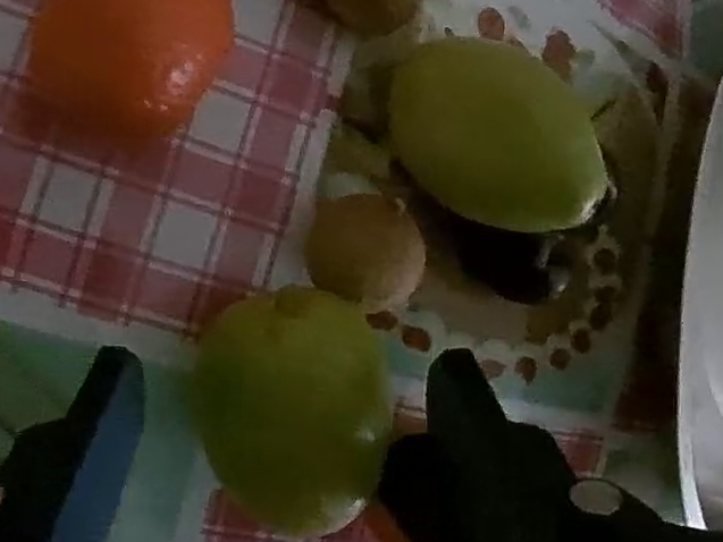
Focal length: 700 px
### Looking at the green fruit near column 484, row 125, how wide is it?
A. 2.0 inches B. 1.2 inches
A

